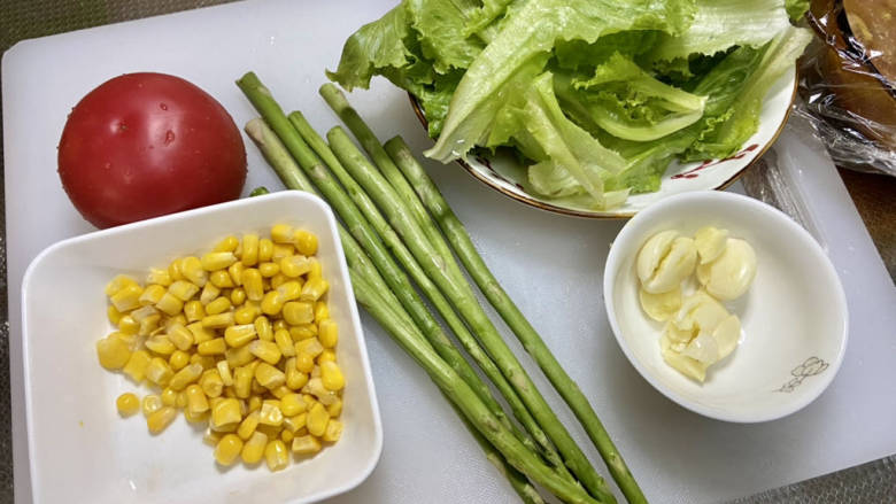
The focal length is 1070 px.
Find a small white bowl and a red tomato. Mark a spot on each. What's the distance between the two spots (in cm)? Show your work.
Small white bowl: pixel (766, 311), depth ≈ 47.9 cm
Red tomato: pixel (148, 149), depth ≈ 45.0 cm
Difference across the image ≈ 27.7 cm
Depth difference = 47.9 − 45.0 = 2.9 cm
Distance = √(difference across the image² + depth difference²) = √(27.7² + 2.9²) = 27.9 cm
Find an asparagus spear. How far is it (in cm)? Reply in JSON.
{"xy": [433, 297], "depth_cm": 47.2}
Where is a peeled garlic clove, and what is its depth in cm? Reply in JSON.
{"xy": [731, 271], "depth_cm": 46.0}
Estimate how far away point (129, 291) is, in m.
0.457
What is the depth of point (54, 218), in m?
0.502
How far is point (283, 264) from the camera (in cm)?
45.9
